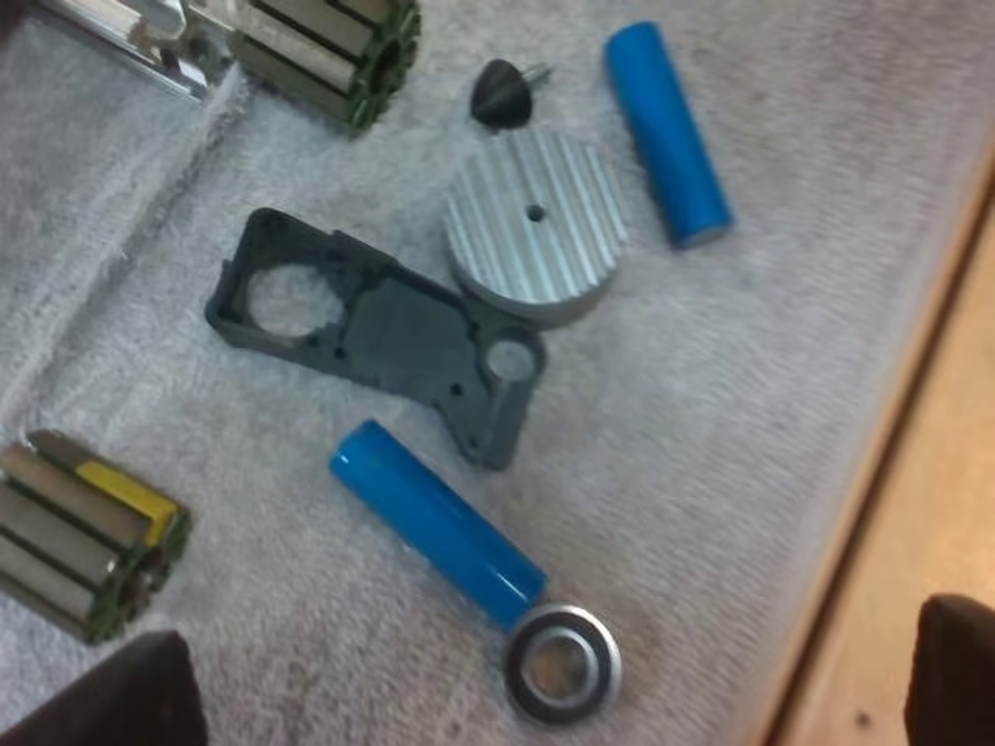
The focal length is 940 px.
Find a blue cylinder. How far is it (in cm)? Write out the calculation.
Location: (644, 76)
Edge pixels: (637, 145), (693, 123)
Apparent size = sqrt((693 - 637)^2 + (145 - 123)^2) = 60 px
Real size ≈ 1.6 cm
Distance = focal length * real size / apparent size = 940 * 1.6 / 60 = 25.1 cm
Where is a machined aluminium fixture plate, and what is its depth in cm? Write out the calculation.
Location: (534, 209)
Edge pixels: (501, 308), (569, 139)
Apparent size = sqrt((569 - 501)^2 + (308 - 139)^2) = 182 px
Real size ≈ 4.7 cm
Distance = focal length * real size / apparent size = 940 * 4.7 / 182 = 24.3 cm
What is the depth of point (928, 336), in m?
0.264
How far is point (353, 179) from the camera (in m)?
0.270
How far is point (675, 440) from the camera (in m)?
0.257
